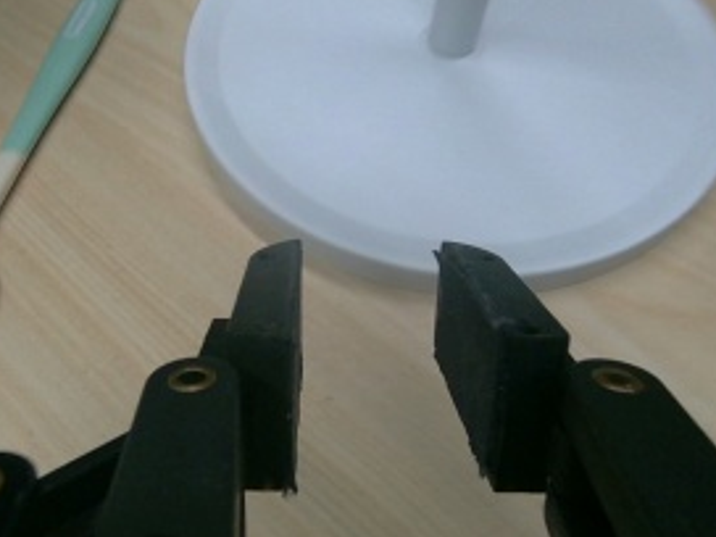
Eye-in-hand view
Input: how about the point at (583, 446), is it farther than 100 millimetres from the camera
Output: No
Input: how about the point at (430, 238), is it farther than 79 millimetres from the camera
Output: Yes
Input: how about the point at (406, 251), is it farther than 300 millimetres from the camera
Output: No
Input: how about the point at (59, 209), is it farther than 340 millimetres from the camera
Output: No
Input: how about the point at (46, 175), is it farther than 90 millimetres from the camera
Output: Yes
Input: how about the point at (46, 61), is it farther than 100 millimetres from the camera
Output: Yes
